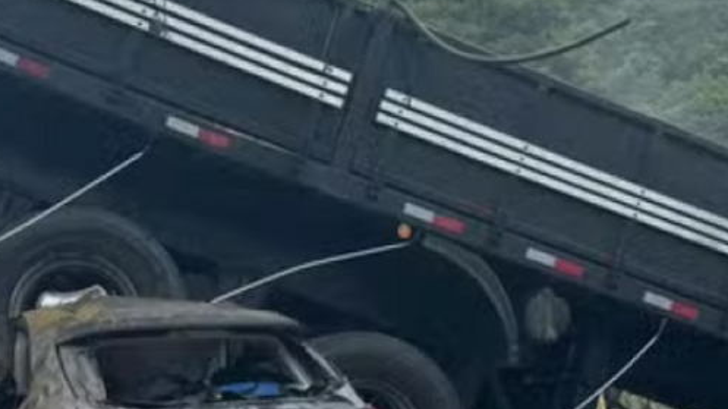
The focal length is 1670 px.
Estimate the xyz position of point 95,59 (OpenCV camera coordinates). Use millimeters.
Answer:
(-1210, -656, 7796)

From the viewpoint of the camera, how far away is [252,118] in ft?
26.0

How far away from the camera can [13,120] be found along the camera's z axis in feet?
26.8

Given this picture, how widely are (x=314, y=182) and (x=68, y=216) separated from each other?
1.17 meters

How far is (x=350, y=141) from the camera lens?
800 cm

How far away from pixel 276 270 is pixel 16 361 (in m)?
2.00

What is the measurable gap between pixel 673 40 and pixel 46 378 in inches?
960

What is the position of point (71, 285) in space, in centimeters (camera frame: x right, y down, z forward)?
(-137, 38, 801)

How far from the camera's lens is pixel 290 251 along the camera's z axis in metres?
8.52

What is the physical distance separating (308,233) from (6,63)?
170cm

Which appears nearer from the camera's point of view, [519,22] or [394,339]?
[394,339]

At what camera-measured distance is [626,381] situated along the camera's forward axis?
30.2ft

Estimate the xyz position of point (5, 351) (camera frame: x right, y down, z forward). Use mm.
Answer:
(-1509, 622, 7231)

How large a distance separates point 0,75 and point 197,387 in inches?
75.1

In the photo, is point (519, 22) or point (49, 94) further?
point (519, 22)

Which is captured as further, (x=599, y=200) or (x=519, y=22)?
(x=519, y=22)

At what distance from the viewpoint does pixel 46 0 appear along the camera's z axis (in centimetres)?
777

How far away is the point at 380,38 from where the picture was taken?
801cm

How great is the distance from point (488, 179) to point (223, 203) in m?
1.33

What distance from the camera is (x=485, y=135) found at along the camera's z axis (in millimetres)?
8113

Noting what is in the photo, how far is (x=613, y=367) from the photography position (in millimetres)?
8836
